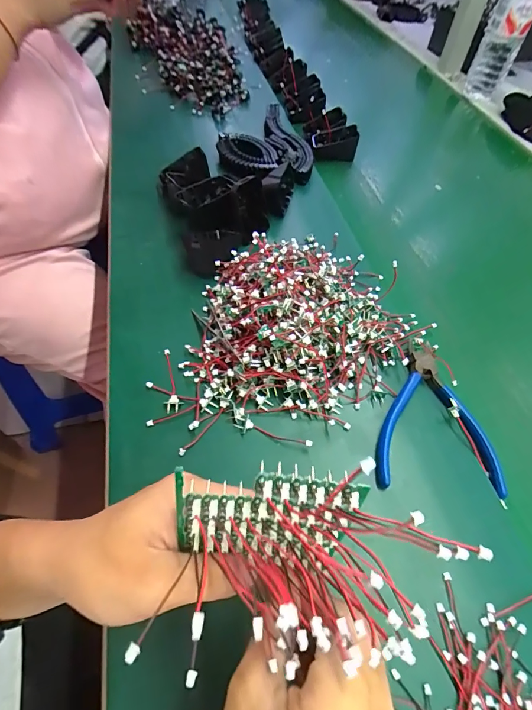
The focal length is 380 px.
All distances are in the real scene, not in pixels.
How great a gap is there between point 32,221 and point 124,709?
535mm

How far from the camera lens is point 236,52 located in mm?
786

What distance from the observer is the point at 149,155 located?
0.811 meters

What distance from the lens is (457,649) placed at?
236 millimetres

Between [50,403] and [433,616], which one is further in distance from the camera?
[50,403]

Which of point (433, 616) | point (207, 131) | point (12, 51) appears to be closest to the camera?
point (433, 616)

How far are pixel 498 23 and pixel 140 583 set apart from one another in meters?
1.060

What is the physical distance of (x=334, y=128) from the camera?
24.51 inches

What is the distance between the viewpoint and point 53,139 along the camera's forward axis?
21.77 inches

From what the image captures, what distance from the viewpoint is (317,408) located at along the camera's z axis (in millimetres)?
327

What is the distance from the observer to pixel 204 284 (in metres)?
0.410

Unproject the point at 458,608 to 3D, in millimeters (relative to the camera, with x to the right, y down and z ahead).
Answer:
(128, 168, 249)

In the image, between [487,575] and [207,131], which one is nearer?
[487,575]

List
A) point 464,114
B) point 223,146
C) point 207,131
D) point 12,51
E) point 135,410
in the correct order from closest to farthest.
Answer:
point 135,410 → point 12,51 → point 223,146 → point 207,131 → point 464,114

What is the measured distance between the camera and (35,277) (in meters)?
0.527

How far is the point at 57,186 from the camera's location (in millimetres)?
634

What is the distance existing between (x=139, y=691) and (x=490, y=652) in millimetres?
218

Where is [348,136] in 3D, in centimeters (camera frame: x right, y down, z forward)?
(13.0, -34.2, 59.2)

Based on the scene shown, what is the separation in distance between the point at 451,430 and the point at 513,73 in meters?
0.989

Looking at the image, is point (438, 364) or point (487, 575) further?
point (438, 364)

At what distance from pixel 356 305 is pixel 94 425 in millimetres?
936

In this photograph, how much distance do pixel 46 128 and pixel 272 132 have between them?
1.079ft

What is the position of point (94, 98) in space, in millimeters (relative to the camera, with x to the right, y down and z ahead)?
(-253, -379, 556)
